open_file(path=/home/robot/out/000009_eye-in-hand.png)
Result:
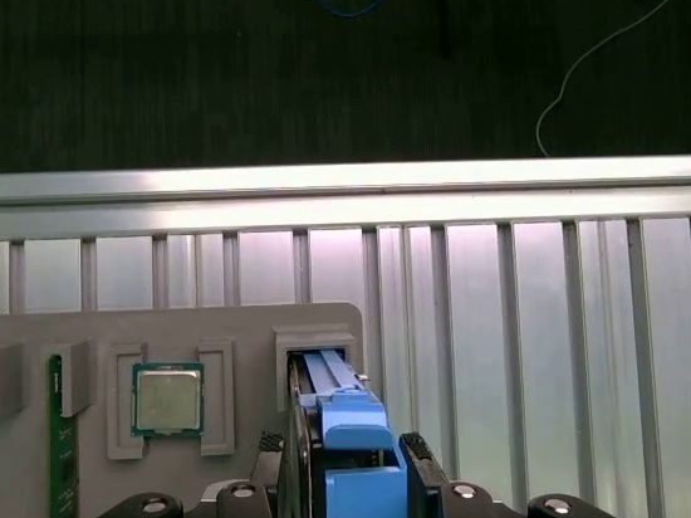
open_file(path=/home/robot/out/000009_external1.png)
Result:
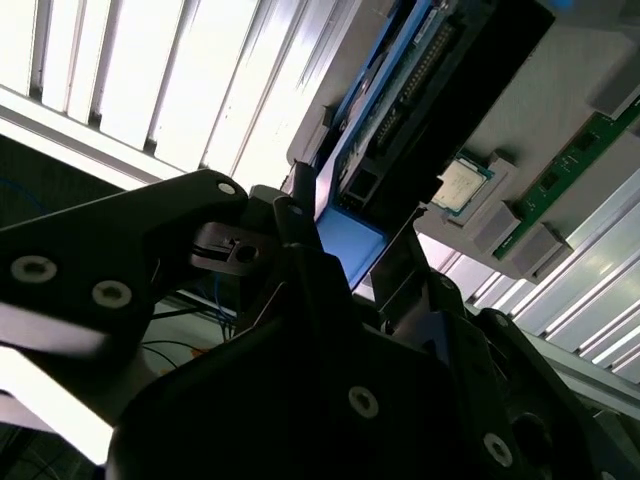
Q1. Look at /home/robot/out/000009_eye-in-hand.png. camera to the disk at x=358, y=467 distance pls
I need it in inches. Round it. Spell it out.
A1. Five inches

